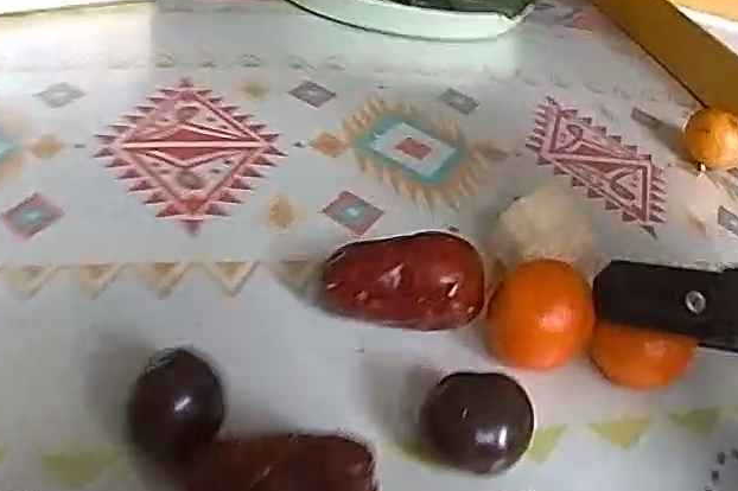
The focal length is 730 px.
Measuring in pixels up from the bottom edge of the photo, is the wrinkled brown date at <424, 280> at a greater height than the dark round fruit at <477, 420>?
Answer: yes
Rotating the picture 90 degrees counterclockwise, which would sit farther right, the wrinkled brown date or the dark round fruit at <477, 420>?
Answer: the dark round fruit
